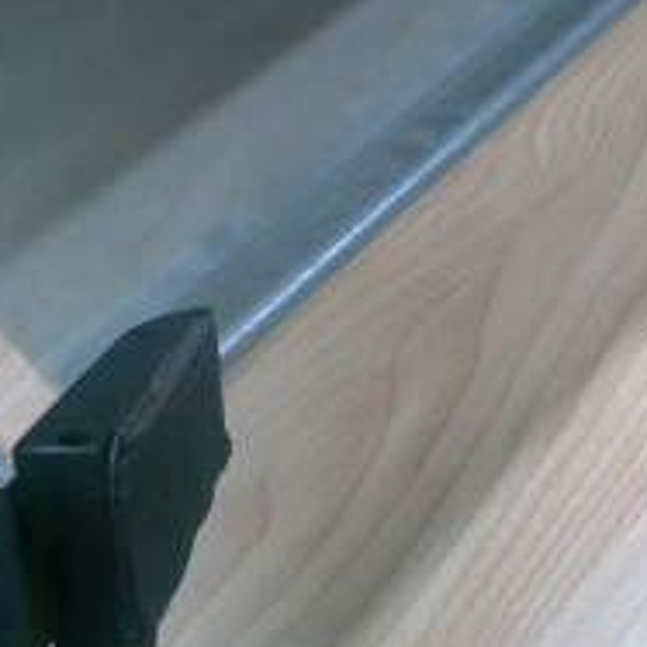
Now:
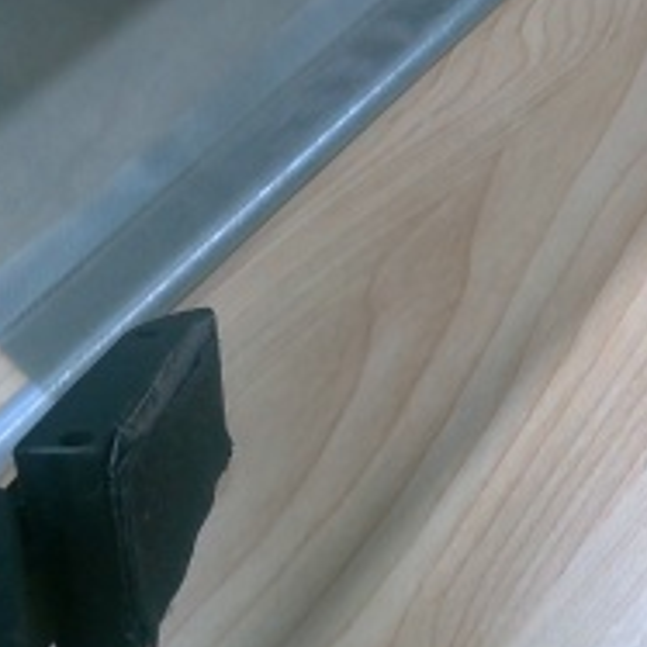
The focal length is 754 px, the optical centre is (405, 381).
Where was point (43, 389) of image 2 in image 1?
hidden
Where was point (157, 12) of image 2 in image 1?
[216, 116]
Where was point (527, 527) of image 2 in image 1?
[528, 573]
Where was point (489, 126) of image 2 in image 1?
[501, 220]
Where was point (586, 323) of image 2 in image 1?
[583, 395]
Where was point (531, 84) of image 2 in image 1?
[538, 185]
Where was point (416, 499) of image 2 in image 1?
[431, 546]
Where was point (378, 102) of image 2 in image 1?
[406, 198]
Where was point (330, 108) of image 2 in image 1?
[363, 203]
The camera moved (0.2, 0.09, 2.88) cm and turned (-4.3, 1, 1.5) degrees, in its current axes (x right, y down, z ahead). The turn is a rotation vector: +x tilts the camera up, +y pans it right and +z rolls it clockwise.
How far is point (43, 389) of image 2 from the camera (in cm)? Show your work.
In image 1: hidden, so can't triangulate
Depth ≈ 18.1 cm
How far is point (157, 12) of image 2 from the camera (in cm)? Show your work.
In image 1: (216, 116)
Lens distortion: small
With the camera's turn undone = (216, 116) rotated by (4.3, -1, -1.5) degrees = (188, 55)
Parallax in y = 55 - 12 = 43 px
Pixels from centre = 55 - 381 = -326 px
Depth = (focal length * move down - pixels from centre * move ahead) / parallax = (754 * 0.09 - (-326) * 2.88) / 43 = (67.86 - (-938.88)) / 43 = 1006.74 / 43 = 23.4 cm
